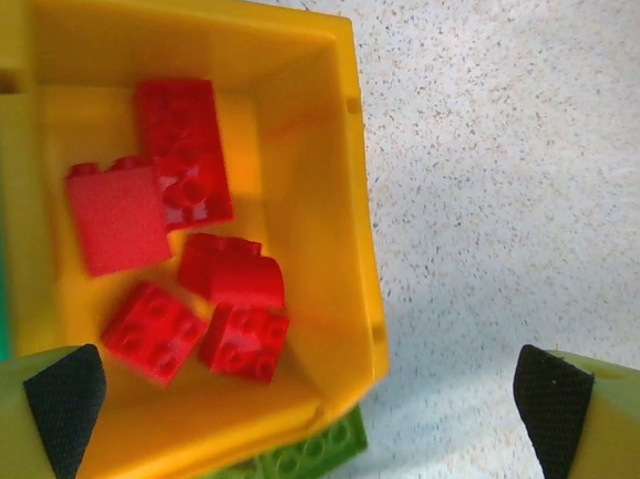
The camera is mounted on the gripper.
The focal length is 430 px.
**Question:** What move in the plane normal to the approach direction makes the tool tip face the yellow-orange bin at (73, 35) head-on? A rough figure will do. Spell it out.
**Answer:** left: eight centimetres, up: six centimetres

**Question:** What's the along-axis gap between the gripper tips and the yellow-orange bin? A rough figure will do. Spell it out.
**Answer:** eight centimetres

